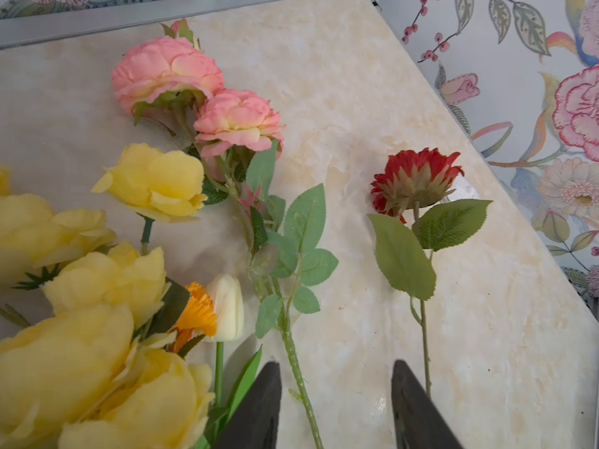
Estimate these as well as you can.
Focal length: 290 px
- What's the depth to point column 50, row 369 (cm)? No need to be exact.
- 11cm
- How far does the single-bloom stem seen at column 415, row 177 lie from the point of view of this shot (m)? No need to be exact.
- 0.28m
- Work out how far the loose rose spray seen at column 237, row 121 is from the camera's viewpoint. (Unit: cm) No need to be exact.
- 22cm
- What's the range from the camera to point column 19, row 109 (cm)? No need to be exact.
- 22cm
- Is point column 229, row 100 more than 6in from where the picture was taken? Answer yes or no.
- yes
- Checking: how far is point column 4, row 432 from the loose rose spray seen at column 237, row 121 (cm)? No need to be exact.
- 18cm
